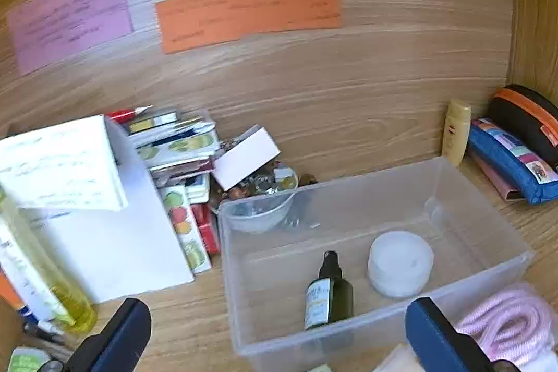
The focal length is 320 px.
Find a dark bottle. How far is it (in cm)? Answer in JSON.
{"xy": [329, 297], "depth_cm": 25.7}
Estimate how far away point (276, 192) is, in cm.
32.0
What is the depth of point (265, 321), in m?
0.292
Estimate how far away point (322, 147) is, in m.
0.428
